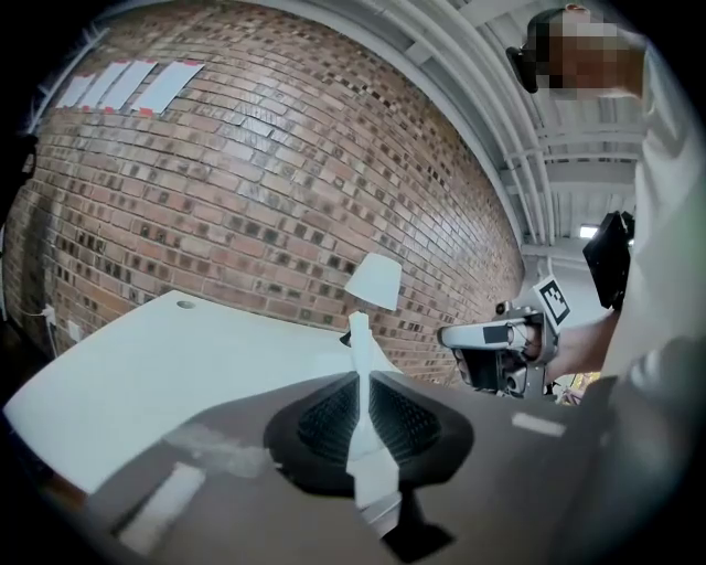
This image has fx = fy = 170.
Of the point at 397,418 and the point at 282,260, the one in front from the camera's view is the point at 397,418.
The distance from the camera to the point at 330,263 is 66.7 cm.
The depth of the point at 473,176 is 104.5 cm.
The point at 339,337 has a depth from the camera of 68.1 cm.
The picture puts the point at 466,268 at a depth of 116.2 cm.
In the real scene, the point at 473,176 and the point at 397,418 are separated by 165.7 cm, point to point.
